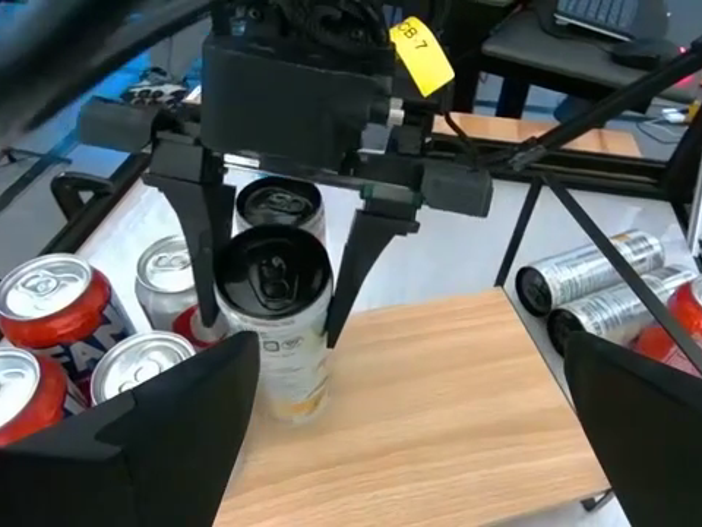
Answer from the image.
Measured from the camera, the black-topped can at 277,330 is 9 in away.
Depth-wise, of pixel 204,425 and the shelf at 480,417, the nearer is pixel 204,425.
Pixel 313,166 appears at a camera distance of 6 in.
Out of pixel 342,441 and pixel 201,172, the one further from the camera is pixel 342,441.
